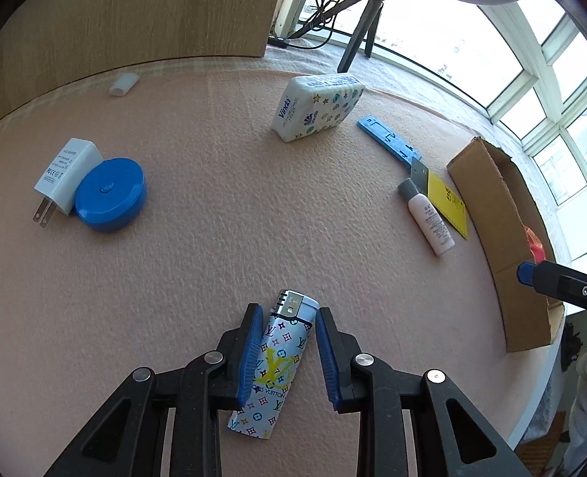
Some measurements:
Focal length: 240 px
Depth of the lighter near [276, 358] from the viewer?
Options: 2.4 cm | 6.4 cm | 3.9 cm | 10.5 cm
10.5 cm
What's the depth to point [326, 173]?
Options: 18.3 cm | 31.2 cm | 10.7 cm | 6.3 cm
18.3 cm
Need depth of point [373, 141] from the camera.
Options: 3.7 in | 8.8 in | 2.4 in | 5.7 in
8.8 in
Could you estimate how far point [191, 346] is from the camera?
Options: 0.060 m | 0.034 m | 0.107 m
0.107 m
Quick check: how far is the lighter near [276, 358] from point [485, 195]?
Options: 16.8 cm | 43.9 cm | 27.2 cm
27.2 cm
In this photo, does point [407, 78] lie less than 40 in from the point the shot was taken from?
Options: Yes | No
Yes
